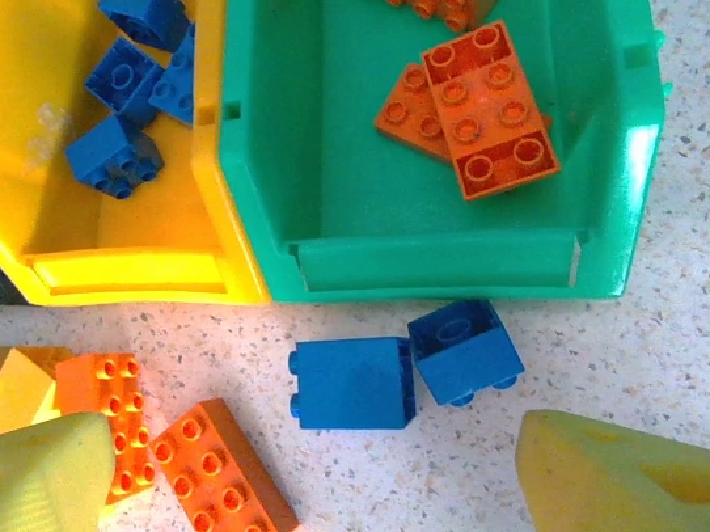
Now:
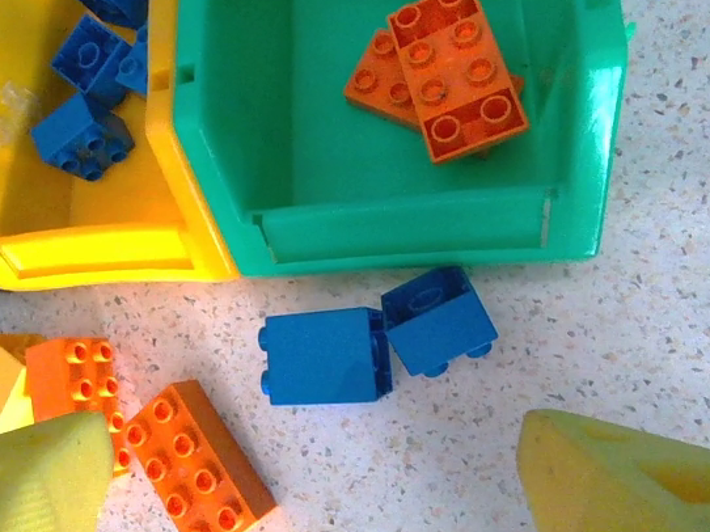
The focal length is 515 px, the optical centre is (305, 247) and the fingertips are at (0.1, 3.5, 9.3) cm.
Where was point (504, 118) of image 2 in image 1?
[537, 160]
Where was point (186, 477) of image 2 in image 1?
[214, 495]
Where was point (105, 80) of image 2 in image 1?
[138, 101]
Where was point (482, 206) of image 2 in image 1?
[514, 246]
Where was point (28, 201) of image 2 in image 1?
[60, 218]
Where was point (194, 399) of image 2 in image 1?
[220, 417]
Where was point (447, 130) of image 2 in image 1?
[480, 169]
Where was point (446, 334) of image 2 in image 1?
[473, 366]
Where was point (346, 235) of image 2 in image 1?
[379, 267]
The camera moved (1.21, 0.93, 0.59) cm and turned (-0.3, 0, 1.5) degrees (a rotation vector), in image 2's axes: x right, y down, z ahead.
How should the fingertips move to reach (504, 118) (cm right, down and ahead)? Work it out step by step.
Match in image 1: (537, 160)
Lens distortion: small
Without the rotation = (537, 160) rotated by (0.3, 0, -1.5) degrees = (535, 151)
Parallax in y = 151 - 118 = 33 px
Pixels from centre = 151 - 247 = -96 px
Depth = (focal length × move down - pixels from centre × move ahead) / parallax = (515 × 0.93 - (-96) × 0.59) / 33 = (478.95 - (-56.64)) / 33 = 535.59 / 33 = 16.2 cm
Right of the camera = (x - centre x) × depth / focal length = (504 - 305) × 16.2 / 515 = 6.3 cm
Down from the camera = (y - centre y) × depth / focal length = (118 - 247) × 16.2 / 515 = -4.1 cm
From the fingertips = (right, down, depth) - fingertips = (6.3, -4.1, 16.2) - (0.1, 3.5, 9.3) = (6.2, -7.6, 6.9) cm
Between the fingers? no
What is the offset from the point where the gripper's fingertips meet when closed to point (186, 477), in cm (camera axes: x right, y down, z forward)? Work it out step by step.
Match in image 1: (214, 495)
Lens distortion: small
Without the rotation = (214, 495) rotated by (0.3, 0, -1.5) degrees = (221, 494)
Parallax in x = 221 - 186 = 35 px
Pixels from centre = 221 - 305 = -84 px
Depth = (focal length × move right - pixels from centre × move ahead) / parallax = (515 × 1.21 - (-84) × 0.59) / 35 = (623.15 - (-49.56)) / 35 = 672.71 / 35 = 19.2 cm
Right of the camera = (x - centre x) × depth / focal length = (186 - 305) × 19.2 / 515 = -4.4 cm
Down from the camera = (y - centre y) × depth / focal length = (477 - 247) × 19.2 / 515 = 8.6 cm
From the fingertips = (right, down, depth) - fingertips = (-4.4, 8.6, 19.2) - (0.1, 3.5, 9.3) = (-4.5, 5.1, 9.9) cm
Between the fingers? no
